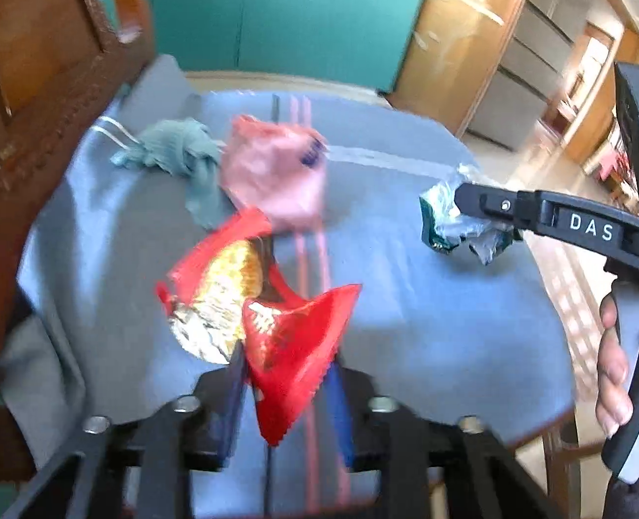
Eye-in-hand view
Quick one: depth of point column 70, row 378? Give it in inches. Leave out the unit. 4.0
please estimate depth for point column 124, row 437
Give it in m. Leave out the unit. 0.056
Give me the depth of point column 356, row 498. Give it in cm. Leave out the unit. 11.3
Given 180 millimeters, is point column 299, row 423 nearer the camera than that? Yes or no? Yes
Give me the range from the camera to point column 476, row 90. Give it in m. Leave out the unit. 0.910
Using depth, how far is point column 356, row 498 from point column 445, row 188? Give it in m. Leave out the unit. 0.185
